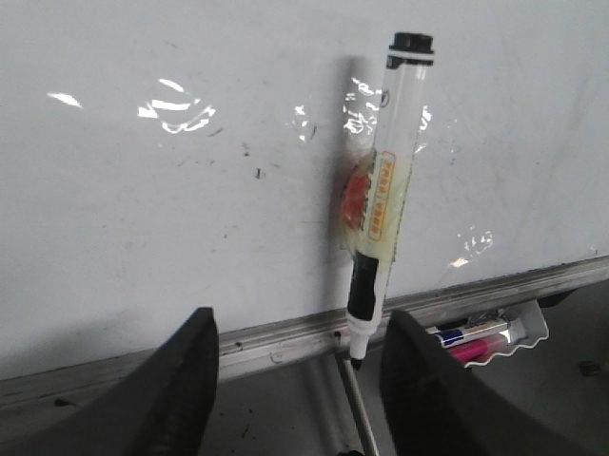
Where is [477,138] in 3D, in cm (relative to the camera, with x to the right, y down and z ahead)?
(8.1, -3.4, 22.3)

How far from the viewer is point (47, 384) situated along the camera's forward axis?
14.7cm

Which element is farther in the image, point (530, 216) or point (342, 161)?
point (530, 216)

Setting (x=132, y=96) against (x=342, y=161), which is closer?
(x=132, y=96)

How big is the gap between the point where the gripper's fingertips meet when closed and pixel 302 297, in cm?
8.0

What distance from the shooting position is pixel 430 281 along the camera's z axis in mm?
242

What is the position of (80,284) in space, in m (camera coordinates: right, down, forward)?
(-0.069, 0.023, 0.145)

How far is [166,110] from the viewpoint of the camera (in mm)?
141

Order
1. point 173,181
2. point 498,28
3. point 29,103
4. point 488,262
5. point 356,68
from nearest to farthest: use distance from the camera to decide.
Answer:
point 29,103 → point 173,181 → point 356,68 → point 498,28 → point 488,262

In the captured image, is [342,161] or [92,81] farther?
[342,161]

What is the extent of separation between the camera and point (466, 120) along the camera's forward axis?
0.704ft

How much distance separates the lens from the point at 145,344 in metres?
0.16

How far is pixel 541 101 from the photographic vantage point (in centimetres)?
24.0

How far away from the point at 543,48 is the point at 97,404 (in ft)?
0.78

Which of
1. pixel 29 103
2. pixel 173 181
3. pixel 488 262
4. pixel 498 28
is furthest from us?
pixel 488 262

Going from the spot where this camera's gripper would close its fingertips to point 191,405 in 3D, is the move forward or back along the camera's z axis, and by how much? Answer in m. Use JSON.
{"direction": "back", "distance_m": 0.028}

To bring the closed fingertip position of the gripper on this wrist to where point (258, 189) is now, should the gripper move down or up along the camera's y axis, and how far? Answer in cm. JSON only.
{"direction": "up", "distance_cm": 4.0}

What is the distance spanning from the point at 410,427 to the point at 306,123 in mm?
107

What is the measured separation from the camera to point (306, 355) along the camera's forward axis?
0.20m

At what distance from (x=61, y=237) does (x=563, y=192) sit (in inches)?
10.62

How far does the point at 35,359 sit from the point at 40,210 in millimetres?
48

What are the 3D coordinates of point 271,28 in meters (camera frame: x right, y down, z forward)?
(-0.011, -0.058, 0.150)

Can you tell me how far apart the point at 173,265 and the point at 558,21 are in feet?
0.68

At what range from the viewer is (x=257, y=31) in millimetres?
147

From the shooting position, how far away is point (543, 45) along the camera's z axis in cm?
22.5

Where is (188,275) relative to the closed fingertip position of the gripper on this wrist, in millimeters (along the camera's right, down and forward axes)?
(-40, -10, 47)

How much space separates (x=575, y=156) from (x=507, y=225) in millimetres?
61
